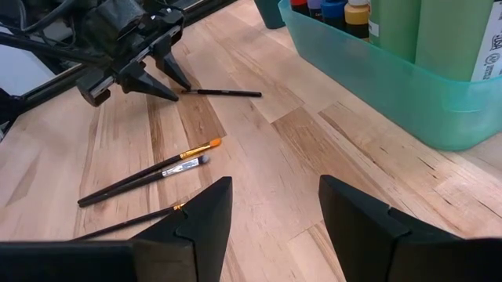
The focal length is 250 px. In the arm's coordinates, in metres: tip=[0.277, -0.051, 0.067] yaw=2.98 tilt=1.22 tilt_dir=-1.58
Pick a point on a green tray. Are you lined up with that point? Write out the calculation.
Green tray: at (376, 86)
Going straight down, the gripper lands at: (319, 258)
Offset right in the picture ≈ 0.074 m
Offset up in the picture ≈ 0.113 m
Picture right, in the arm's axes = (cos(yaw), sin(yaw)) = (cos(2.98), sin(2.98)) = (-0.987, 0.161)
Picture up, in the arm's axes = (-sin(yaw), cos(yaw)) = (-0.161, -0.987)
Move = offset right × picture right + offset up × picture up = 0.074 × (-0.987, 0.161) + 0.113 × (-0.161, -0.987) = (-0.091, -0.100) m
Target = tip + move = (0.277, -0.051) + (-0.091, -0.100) = (0.186, -0.151) m
Distance to move = √((-0.091)² + (-0.100)²) = 0.135 m
Lined up (within 0.02 m)? 0.135 ≥ 0.02, so no
